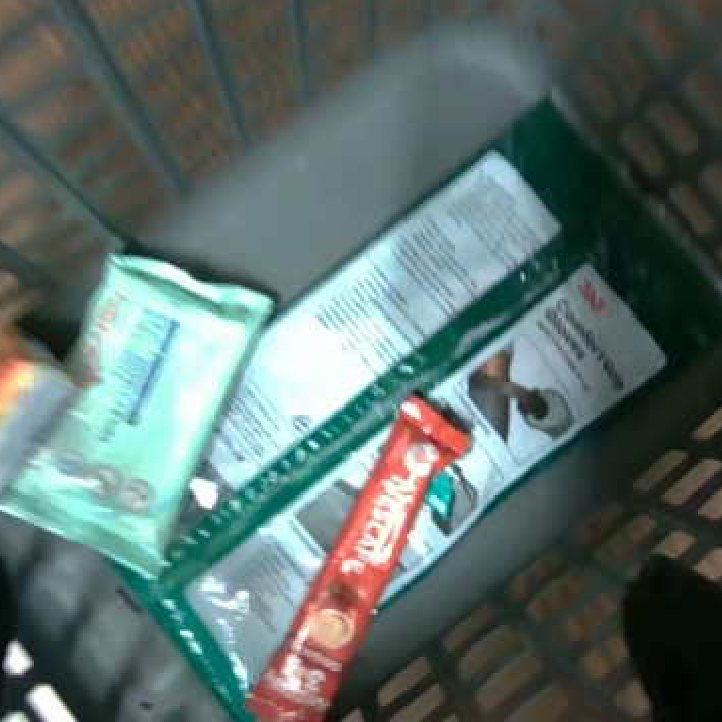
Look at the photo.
Query: Relative to my fingertips, how far to the side is the pale mint pouch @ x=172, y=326?
Result: Left: 62 millimetres.
Query: Where is the red packet @ x=294, y=692 vertically relative to where my hand is pointing, in the wrist camera image?
Result: Down: 184 millimetres.
Query: Along the gripper's forward direction, how far do the fingertips have left to the pale mint pouch?
Result: About 193 millimetres.
Query: Give me the side offset to the red packet @ x=294, y=692, measured from the fingertips.
Result: Left: 9 millimetres.
